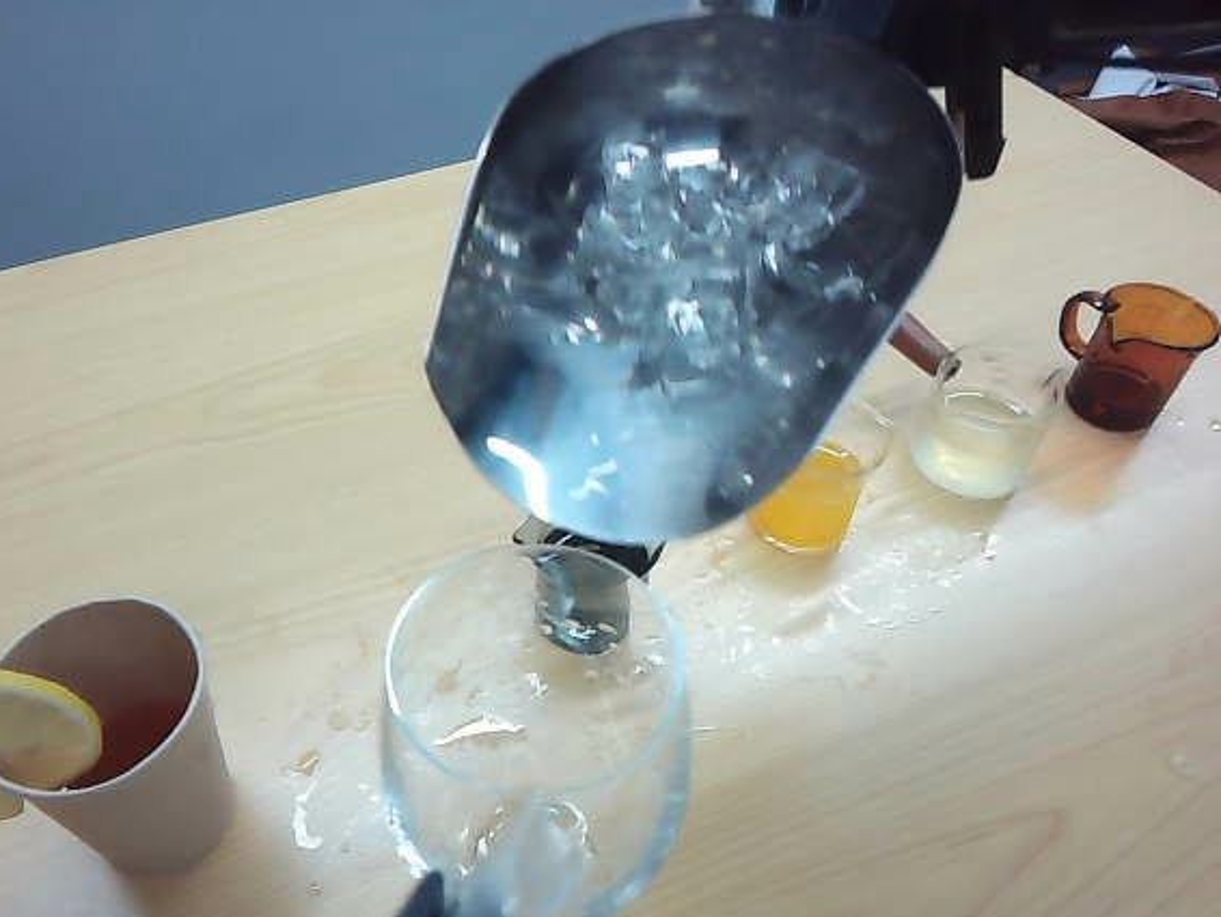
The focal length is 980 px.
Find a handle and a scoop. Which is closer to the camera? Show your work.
Handle: pixel (922, 346), depth ≈ 52.8 cm
Scoop: pixel (600, 268), depth ≈ 25.2 cm
Compare the depths: 25.2 < 52.8
Closer to the camera: scoop
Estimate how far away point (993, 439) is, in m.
0.491
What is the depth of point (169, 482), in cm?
51.8
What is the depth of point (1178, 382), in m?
0.525
